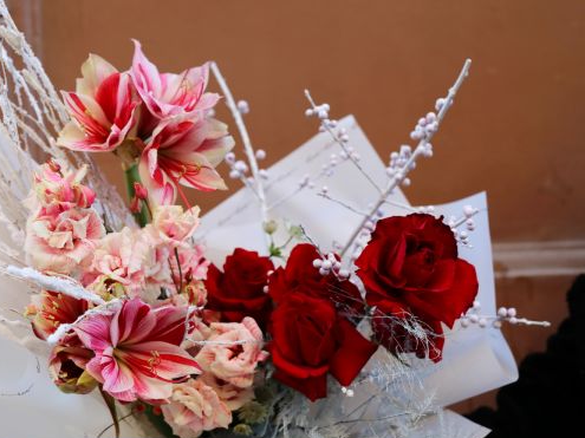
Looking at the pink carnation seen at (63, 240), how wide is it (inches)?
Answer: About 2.9 inches.
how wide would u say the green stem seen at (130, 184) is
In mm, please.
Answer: About 17 millimeters.
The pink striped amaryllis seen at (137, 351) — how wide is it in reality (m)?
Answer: About 0.117 meters.
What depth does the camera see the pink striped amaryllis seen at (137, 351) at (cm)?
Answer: About 101.6 centimeters.
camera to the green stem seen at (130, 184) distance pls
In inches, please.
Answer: About 43.0 inches.
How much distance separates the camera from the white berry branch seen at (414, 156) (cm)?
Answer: About 106.4 centimeters.
